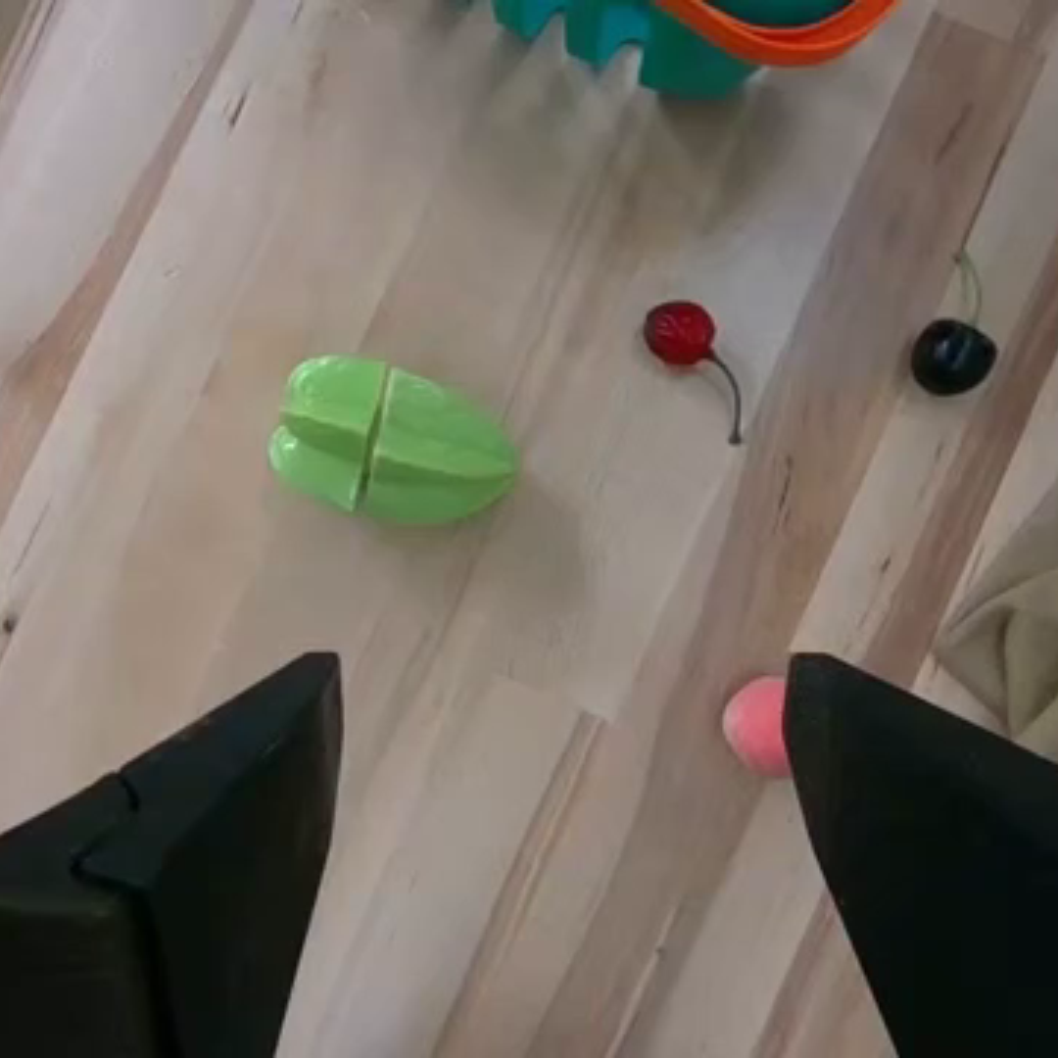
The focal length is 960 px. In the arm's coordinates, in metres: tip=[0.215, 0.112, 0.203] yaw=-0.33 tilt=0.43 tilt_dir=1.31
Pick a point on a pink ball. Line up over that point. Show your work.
Pink ball: pixel (756, 709)
Going straight down, the gripper lands at: (549, 644)
Offset right in the picture ≈ 0.066 m
Offset up in the picture ≈ -0.021 m
Picture right, in the arm's axes = (cos(yaw), sin(yaw)) = (cos(-0.33), sin(-0.33)) = (0.946, -0.324)
Picture up, in the arm's axes = (-sin(yaw), cos(yaw)) = (0.324, 0.946)
Move = offset right × picture right + offset up × picture up = 0.066 × (0.946, -0.324) + (-0.021) × (0.324, 0.946) = (0.056, -0.041) m
New position = tip + move = (0.215, 0.112) + (0.056, -0.041) = (0.271, 0.071) m
Length of the move = √(0.056² + (-0.041)²) = 0.069 m
Lined up to begin with (within 0.02 m)? 0.069 ≥ 0.02, so no
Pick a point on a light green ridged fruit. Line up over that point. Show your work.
Light green ridged fruit: pixel (389, 445)
Going straight down, the gripper lands at: (549, 644)
Offset right in the picture ≈ -0.050 m
Offset up in the picture ≈ 0.061 m
Picture right, in the arm's axes = (cos(yaw), sin(yaw)) = (cos(-0.33), sin(-0.33)) = (0.946, -0.324)
Picture up, in the arm's axes = (-sin(yaw), cos(yaw)) = (0.324, 0.946)
Move = offset right × picture right + offset up × picture up = -0.050 × (0.946, -0.324) + 0.061 × (0.324, 0.946) = (-0.028, 0.074) m
New position = tip + move = (0.215, 0.112) + (-0.028, 0.074) = (0.187, 0.186) m
Length of the move = √((-0.028)² + 0.074²) = 0.079 m
Lined up to begin with (within 0.02 m)? 0.079 ≥ 0.02, so no
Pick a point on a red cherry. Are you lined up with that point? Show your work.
Red cherry: pixel (677, 333)
Going straight down, the gripper lands at: (549, 644)
Offset right in the picture ≈ 0.042 m
Offset up in the picture ≈ 0.103 m
Picture right, in the arm's axes = (cos(yaw), sin(yaw)) = (cos(-0.33), sin(-0.33)) = (0.946, -0.324)
Picture up, in the arm's axes = (-sin(yaw), cos(yaw)) = (0.324, 0.946)
Move = offset right × picture right + offset up × picture up = 0.042 × (0.946, -0.324) + 0.103 × (0.324, 0.946) = (0.073, 0.084) m
New position = tip + move = (0.215, 0.112) + (0.073, 0.084) = (0.288, 0.196) m
Length of the move = √(0.073² + 0.084²) = 0.111 m
Lined up (within 0.02 m)? 0.111 ≥ 0.02, so no
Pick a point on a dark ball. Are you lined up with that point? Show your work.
Dark ball: pixel (950, 357)
Going straight down, the gripper lands at: (549, 644)
Offset right in the picture ≈ 0.132 m
Offset up in the picture ≈ 0.094 m
Picture right, in the arm's axes = (cos(yaw), sin(yaw)) = (cos(-0.33), sin(-0.33)) = (0.946, -0.324)
Picture up, in the arm's axes = (-sin(yaw), cos(yaw)) = (0.324, 0.946)
Move = offset right × picture right + offset up × picture up = 0.132 × (0.946, -0.324) + 0.094 × (0.324, 0.946) = (0.155, 0.046) m
New position = tip + move = (0.215, 0.112) + (0.155, 0.046) = (0.370, 0.158) m
Length of the move = √(0.155² + 0.046²) = 0.162 m
Lined up (within 0.02 m)? 0.162 ≥ 0.02, so no
